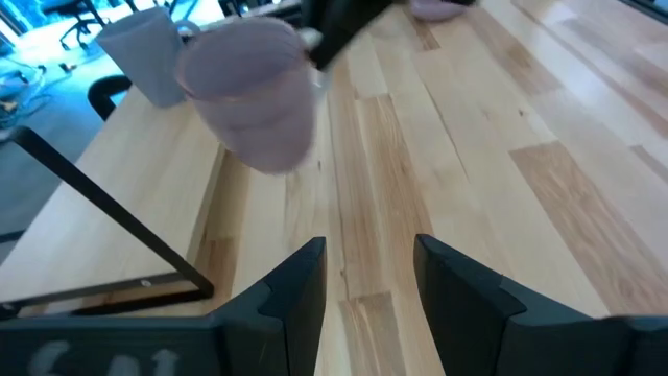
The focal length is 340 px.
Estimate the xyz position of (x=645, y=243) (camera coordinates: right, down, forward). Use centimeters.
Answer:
(21.1, 3.6, 23.0)

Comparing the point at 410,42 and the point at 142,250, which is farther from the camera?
the point at 410,42

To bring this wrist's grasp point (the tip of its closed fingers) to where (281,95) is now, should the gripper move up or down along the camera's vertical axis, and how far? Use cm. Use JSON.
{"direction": "up", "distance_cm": 8.1}

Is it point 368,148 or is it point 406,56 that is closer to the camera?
point 368,148

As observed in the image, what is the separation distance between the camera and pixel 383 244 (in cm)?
28.0

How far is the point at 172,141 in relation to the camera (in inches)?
15.09

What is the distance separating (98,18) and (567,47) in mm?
4294

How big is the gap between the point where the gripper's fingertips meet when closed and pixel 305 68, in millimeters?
160

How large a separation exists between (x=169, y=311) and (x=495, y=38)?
1.636ft

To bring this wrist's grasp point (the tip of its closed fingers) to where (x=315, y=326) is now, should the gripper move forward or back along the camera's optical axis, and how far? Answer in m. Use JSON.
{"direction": "back", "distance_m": 0.024}

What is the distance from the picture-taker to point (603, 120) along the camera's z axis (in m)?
0.312

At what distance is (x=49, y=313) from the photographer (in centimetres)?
31.3

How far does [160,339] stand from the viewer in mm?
35

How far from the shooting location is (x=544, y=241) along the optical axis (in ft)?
0.814

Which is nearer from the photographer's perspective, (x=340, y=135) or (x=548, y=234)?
(x=548, y=234)

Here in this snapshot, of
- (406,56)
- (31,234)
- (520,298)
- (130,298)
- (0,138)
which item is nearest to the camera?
(520,298)

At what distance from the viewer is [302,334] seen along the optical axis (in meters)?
0.070

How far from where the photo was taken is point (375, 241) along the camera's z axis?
0.930 feet

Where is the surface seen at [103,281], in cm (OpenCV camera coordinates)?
(-18.5, 7.1, 26.5)

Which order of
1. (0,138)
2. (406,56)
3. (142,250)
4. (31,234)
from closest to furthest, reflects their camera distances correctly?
(0,138) → (142,250) → (31,234) → (406,56)

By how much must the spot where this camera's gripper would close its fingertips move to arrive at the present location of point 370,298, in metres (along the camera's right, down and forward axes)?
(0.014, 0.060, 0.142)

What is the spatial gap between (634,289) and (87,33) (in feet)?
15.427

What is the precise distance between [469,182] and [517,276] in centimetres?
9.5

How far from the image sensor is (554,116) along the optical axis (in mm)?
330

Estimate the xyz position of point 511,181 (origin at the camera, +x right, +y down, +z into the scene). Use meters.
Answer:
(0.151, -0.009, 0.291)

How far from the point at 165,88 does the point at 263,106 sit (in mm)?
282

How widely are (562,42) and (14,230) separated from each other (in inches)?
102.86
